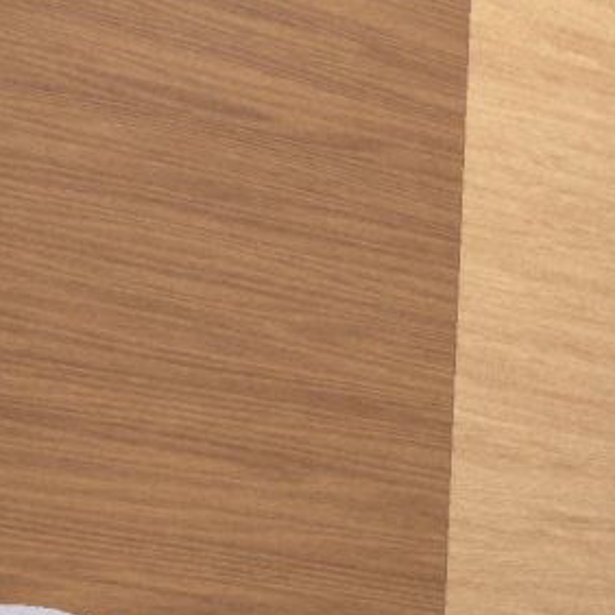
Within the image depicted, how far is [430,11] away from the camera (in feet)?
1.236

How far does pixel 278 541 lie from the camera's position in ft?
0.928

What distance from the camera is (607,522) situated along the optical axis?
1.087 m

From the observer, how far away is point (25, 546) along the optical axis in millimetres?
257

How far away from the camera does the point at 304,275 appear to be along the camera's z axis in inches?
12.49

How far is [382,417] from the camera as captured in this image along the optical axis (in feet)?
1.016

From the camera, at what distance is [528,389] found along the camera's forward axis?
3.642 ft

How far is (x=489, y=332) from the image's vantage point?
1117 millimetres
